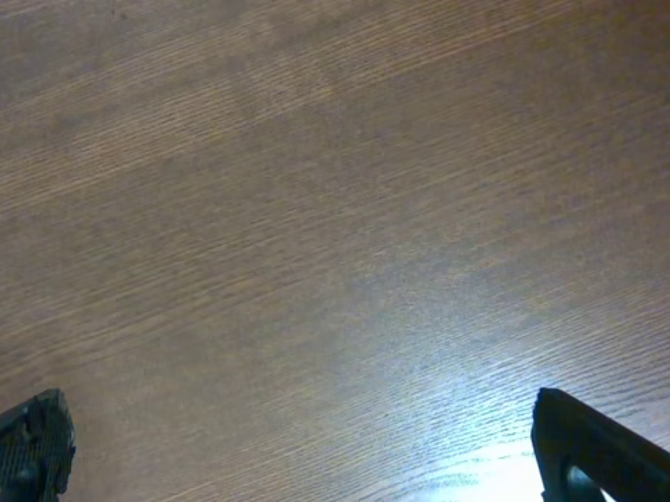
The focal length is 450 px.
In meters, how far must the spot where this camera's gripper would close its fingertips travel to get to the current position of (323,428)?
0.214

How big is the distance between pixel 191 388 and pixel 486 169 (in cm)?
23.9

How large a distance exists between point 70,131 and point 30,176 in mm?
37

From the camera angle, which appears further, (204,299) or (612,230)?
(612,230)

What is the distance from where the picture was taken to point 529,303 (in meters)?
0.317

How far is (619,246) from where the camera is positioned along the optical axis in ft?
1.077

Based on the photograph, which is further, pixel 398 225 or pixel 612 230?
pixel 612 230

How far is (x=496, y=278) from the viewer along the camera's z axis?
0.313m

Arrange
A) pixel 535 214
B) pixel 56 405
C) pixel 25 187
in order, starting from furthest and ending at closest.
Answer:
pixel 535 214 > pixel 25 187 > pixel 56 405

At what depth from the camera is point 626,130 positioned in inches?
12.96

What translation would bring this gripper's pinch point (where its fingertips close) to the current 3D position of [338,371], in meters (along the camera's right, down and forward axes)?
(0.011, 0.044, 0.200)

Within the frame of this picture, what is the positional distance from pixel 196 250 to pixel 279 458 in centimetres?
14.4

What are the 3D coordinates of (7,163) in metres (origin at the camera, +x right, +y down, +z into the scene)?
(-0.201, -0.054, 0.258)

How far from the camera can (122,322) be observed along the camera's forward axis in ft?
0.888

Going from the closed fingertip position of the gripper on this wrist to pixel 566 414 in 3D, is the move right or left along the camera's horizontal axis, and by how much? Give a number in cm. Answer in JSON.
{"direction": "right", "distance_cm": 5.2}

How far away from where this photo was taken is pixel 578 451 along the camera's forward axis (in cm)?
8.4

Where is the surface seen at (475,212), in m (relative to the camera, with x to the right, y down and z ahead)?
(0.092, -0.025, 0.310)

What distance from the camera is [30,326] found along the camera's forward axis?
0.261m

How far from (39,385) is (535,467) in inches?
12.90

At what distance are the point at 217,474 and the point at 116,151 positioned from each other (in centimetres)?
21.4

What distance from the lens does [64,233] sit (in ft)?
0.868

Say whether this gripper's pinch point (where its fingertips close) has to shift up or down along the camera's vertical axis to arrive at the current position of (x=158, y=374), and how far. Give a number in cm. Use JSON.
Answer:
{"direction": "down", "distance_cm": 4.3}

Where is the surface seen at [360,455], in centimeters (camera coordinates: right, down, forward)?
(1.6, 13.3, 29.7)

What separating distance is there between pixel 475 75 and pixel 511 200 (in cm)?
8.6

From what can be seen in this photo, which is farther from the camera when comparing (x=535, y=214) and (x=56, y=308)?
(x=535, y=214)

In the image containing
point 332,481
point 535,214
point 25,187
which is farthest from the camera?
point 535,214

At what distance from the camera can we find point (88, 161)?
26.7cm
